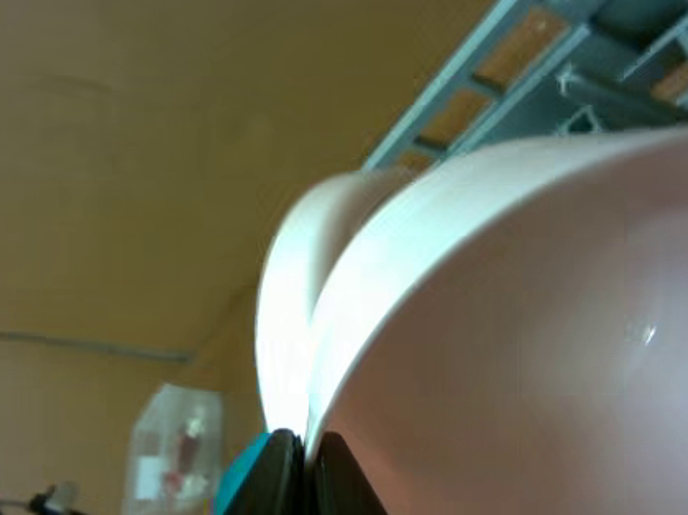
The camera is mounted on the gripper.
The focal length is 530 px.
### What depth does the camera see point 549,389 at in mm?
It's roughly 157 millimetres from the lens.

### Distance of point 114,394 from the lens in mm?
Close to 1180 millimetres.

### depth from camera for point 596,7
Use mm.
About 263 millimetres.

